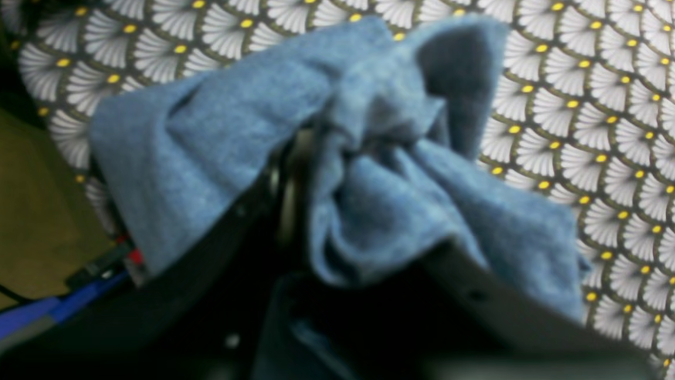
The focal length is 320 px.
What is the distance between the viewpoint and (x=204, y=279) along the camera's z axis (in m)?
0.061

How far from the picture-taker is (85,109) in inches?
6.56

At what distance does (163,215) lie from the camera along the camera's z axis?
0.478ft

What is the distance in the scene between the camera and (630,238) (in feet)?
0.680

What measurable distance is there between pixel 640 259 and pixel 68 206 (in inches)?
45.43

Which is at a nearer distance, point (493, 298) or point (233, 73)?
point (493, 298)

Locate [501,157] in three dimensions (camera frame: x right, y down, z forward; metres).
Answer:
(0.098, -0.020, 0.196)

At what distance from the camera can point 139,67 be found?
0.170m

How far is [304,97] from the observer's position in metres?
0.148

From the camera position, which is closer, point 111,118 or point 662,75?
point 111,118

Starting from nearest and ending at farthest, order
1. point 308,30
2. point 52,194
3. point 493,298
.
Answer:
point 493,298, point 308,30, point 52,194

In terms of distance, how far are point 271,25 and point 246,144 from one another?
0.262ft

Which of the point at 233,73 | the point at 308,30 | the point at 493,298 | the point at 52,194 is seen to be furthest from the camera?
the point at 52,194

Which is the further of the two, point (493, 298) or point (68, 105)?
point (68, 105)

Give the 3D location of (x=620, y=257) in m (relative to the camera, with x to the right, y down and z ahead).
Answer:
(0.178, 0.042, 0.207)

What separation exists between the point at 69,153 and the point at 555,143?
27.9cm

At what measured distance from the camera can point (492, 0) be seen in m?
0.194

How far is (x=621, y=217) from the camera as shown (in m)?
0.206

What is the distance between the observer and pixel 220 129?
0.144m

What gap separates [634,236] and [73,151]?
0.336m

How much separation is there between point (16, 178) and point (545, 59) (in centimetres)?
119.9

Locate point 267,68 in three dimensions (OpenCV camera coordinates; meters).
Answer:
(-0.033, -0.057, 0.147)

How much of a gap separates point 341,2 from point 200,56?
86mm
